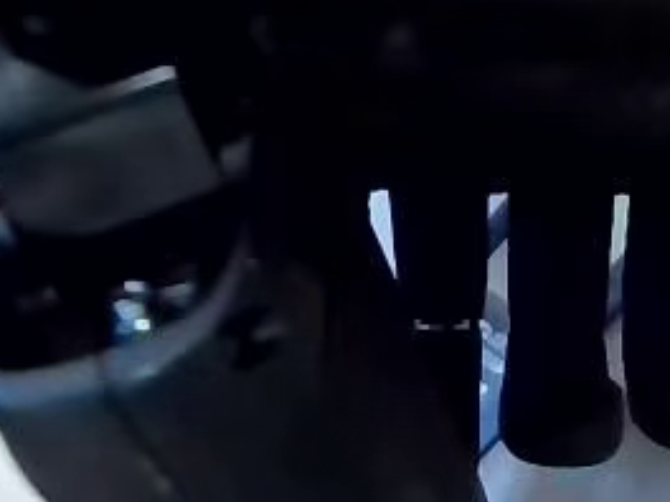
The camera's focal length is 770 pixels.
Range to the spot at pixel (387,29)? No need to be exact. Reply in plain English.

55 millimeters or so.

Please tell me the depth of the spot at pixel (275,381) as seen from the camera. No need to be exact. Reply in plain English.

The camera is 57 millimeters from the spot at pixel (275,381).

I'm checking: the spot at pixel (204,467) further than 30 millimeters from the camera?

yes

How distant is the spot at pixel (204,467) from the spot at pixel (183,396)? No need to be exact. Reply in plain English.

7 millimeters or so.

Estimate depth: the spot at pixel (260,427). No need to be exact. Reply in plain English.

The spot at pixel (260,427) sits about 58 millimeters away.

